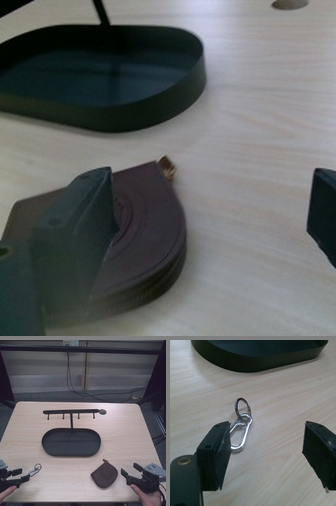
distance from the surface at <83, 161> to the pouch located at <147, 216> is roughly 0.11 m
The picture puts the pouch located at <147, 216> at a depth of 0.18 m.
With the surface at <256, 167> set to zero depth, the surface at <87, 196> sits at -0.13 m.
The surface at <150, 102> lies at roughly 0.26 m from the camera.
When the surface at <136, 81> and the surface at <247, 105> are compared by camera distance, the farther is the surface at <136, 81>.
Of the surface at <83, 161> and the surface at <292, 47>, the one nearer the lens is the surface at <83, 161>.
